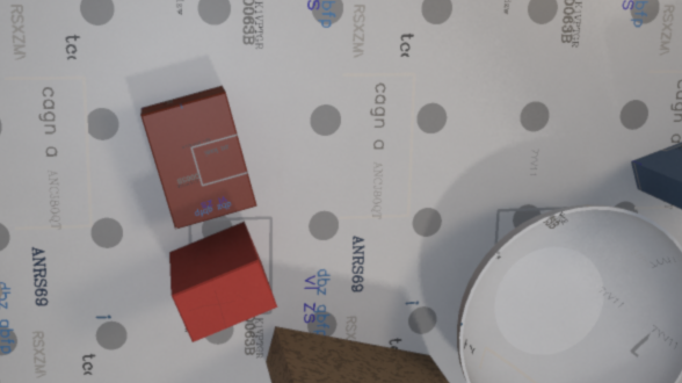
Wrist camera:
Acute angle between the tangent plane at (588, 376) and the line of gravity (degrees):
50
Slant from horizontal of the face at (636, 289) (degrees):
38
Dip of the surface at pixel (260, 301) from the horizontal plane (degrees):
0
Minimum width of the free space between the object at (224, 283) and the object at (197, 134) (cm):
1.2
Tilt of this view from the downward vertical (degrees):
18
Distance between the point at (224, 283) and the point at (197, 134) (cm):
7.1
